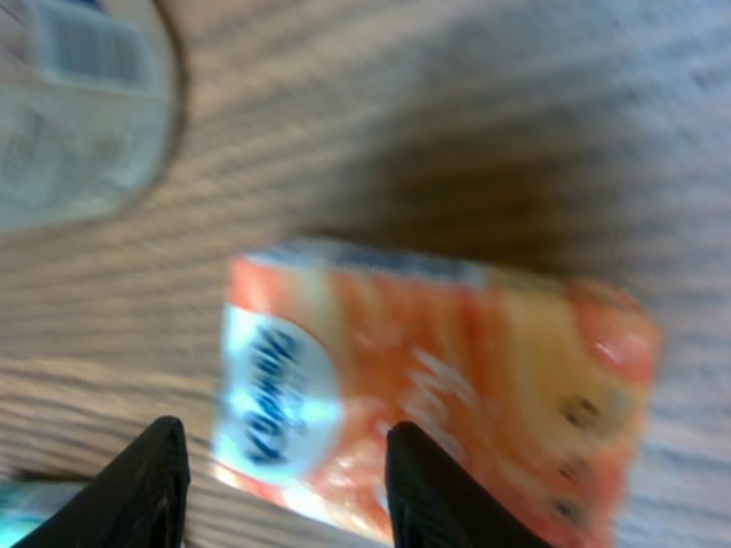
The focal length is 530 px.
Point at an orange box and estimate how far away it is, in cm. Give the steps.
Pixel: (460, 386)
Opposite edges: (223, 368), (638, 437)
Span in pixels = √((638 - 223)² + (437 - 368)²) = 421 px
Actual span ≈ 7.3 cm
Distance from the camera = focal length × actual span / span in pixels = 530 × 7.3 / 421 = 9.2 cm
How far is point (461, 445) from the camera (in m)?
0.09
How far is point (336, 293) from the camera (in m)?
0.10
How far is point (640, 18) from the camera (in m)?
0.09
